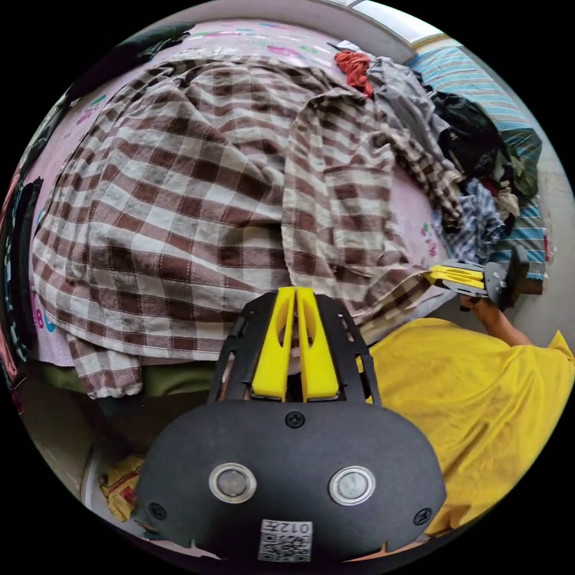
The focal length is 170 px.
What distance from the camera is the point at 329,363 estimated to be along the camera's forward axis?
7.2cm

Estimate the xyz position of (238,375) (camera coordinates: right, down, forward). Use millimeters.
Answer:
(-22, 35, 66)

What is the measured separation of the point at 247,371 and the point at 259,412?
0.022 m

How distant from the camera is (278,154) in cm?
22.7

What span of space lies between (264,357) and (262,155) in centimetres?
29.8

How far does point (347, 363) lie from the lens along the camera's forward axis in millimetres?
71

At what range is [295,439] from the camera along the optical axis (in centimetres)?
4.1

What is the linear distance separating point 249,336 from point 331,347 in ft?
0.136

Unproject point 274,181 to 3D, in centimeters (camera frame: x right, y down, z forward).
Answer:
(-2.3, -16.1, 21.2)

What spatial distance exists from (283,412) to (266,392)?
0.048ft

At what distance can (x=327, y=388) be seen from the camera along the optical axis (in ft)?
0.204

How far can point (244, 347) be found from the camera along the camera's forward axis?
7.8 cm

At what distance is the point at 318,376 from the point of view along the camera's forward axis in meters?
0.067

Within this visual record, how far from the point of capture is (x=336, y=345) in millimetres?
79

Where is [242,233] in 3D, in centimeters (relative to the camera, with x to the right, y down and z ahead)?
(-6.5, -8.0, 21.4)

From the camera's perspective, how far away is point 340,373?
6.7 cm
